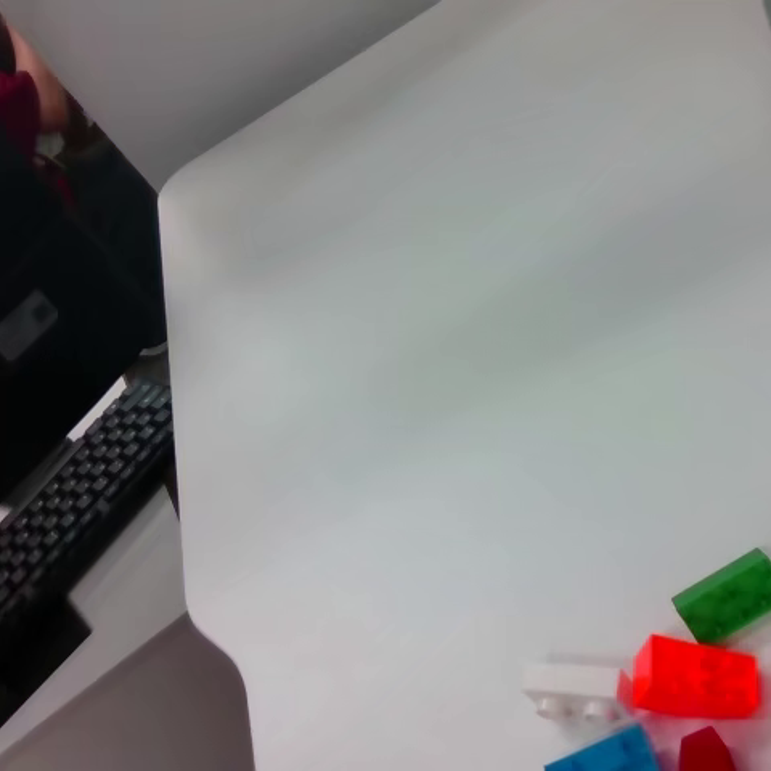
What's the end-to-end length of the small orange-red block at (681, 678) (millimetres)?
35
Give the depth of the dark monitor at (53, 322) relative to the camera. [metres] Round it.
0.72
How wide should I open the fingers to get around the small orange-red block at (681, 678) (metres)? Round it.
0.02
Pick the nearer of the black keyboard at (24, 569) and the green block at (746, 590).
green block
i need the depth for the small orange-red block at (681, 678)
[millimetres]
281
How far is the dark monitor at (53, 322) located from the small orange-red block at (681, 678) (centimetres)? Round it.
59
